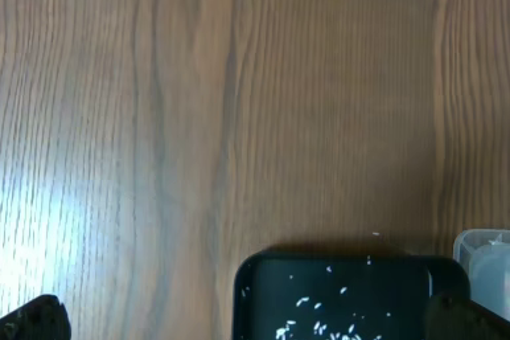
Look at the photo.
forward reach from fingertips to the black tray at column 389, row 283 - 216 millimetres
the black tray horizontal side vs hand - right
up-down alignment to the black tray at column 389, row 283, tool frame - 182 millimetres down
